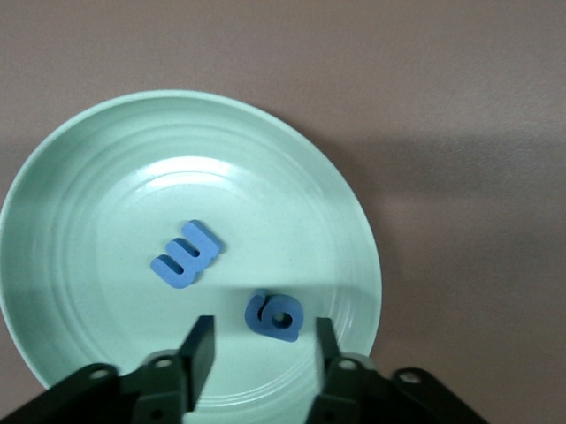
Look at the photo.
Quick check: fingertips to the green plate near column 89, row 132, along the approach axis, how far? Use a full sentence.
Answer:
Measured along the approach axis, the fingertips are short of the green plate near column 89, row 132 by 1.3cm.
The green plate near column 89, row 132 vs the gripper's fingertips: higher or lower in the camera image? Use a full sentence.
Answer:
The green plate near column 89, row 132 is higher in the camera image.
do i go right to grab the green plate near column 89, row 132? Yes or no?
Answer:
no
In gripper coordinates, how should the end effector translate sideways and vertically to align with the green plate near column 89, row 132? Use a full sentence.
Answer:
The alignment correction needed for the green plate near column 89, row 132 in the end effector's frame is 8.6cm to the left and 10.3cm up.
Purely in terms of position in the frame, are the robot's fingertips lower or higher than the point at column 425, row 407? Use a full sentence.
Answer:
In the frame, the robot's fingertips appear higher than the point at column 425, row 407.
